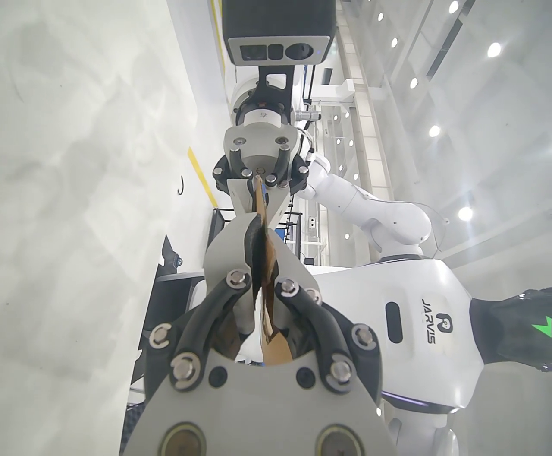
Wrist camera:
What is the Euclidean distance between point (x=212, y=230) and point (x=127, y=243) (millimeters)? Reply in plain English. A string stretched from point (x=212, y=230) to point (x=127, y=243) would measure 2264 millimeters.
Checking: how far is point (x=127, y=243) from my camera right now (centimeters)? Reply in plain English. The distance from the camera to point (x=127, y=243) is 30.1 centimeters.
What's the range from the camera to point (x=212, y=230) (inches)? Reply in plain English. Along the camera's viewing axis, point (x=212, y=230) is 99.4 inches out.
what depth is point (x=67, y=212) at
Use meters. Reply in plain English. From where the picture was taken, point (x=67, y=212) is about 0.202 meters away.
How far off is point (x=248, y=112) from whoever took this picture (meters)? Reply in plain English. The estimated depth of point (x=248, y=112) from the camera is 0.205 meters.
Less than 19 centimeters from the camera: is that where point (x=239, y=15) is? yes
